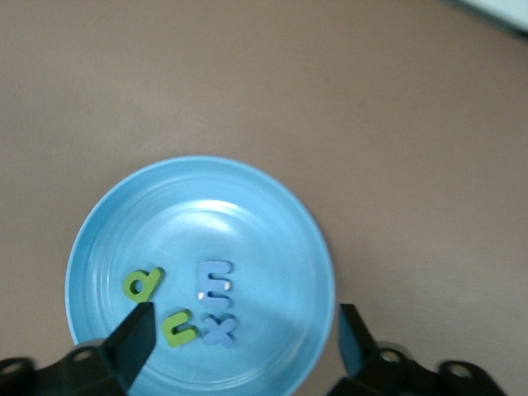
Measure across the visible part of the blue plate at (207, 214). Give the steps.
Actual span ≈ 19.8 cm
Edge pixels: (66, 276), (333, 276)
Span in the image = 333 - 66 = 267 px
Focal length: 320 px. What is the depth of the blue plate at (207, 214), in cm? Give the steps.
Depth = focal length · actual span / span in the image = 320 · 19.8 / 267 = 23.7 cm
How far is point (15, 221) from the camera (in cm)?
26.8
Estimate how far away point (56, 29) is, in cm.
27.5
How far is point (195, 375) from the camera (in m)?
0.25
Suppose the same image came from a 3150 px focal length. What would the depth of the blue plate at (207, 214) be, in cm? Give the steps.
Depth = focal length · actual span / span in the image = 3150 · 19.8 / 267 = 233.6 cm
